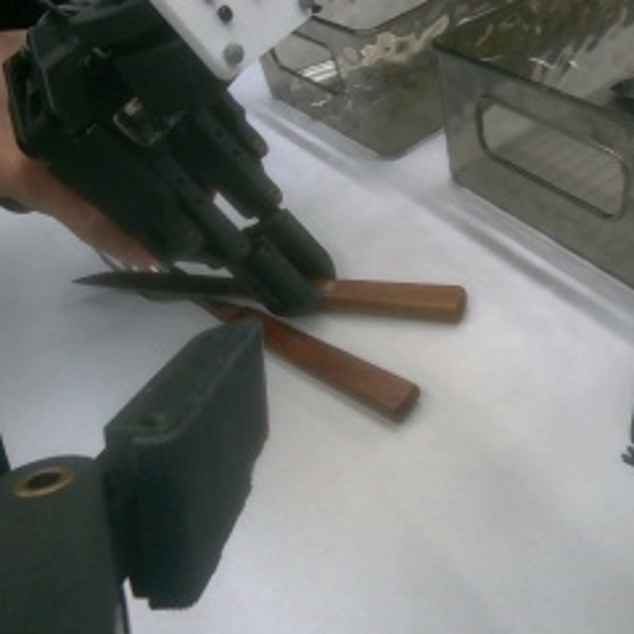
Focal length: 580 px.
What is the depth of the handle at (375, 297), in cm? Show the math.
Actual size: about 6.5 cm
Endpoints: (320, 293), (462, 304)
Size in pixels = sqrt((462 - 320)^2 + (304 - 293)^2) = 142 px
Depth = focal length * actual size / size in pixels = 580 * 6.5 / 142 = 26.5 cm
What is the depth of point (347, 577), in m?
0.18
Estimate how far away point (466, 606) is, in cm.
17.3
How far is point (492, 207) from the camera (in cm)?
30.0
